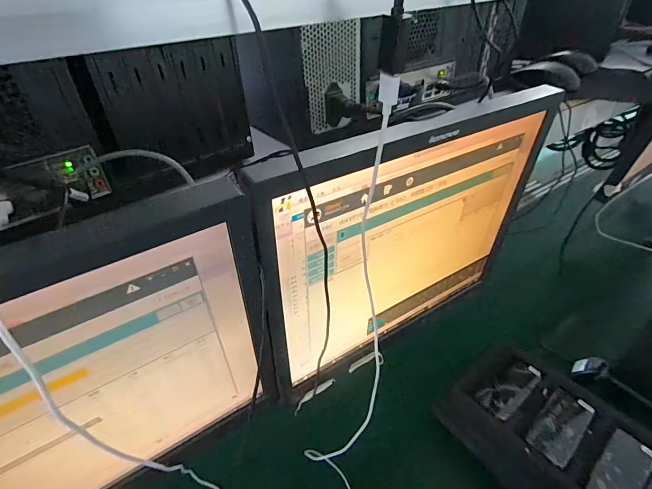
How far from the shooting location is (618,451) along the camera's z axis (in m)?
0.650

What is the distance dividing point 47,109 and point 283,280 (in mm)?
223

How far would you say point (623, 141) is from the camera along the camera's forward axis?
0.720m

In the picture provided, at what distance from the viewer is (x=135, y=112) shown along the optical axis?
0.310 meters

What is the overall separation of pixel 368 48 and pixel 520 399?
73.1cm

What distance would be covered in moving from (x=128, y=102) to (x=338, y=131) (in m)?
0.221

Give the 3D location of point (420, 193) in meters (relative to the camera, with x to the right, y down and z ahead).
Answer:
(0.094, -0.050, 0.358)

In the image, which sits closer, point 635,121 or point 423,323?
point 635,121

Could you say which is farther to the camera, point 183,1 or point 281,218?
point 281,218

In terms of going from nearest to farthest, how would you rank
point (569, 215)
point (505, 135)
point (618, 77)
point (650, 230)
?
point (505, 135)
point (618, 77)
point (569, 215)
point (650, 230)

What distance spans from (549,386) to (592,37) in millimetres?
710

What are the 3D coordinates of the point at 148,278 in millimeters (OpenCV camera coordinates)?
(-115, 22, 232)

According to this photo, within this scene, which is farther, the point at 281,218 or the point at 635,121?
the point at 635,121

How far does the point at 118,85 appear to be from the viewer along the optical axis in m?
0.294

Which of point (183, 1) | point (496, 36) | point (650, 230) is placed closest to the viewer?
point (183, 1)

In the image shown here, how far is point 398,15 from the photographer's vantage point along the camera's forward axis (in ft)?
0.692

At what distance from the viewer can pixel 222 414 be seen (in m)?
0.386

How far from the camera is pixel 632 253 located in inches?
34.38

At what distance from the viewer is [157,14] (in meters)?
0.198

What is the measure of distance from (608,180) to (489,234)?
476mm

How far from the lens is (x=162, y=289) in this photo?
0.794 ft

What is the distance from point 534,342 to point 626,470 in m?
0.309

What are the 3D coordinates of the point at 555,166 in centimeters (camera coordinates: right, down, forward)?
(53.6, -18.2, 84.5)
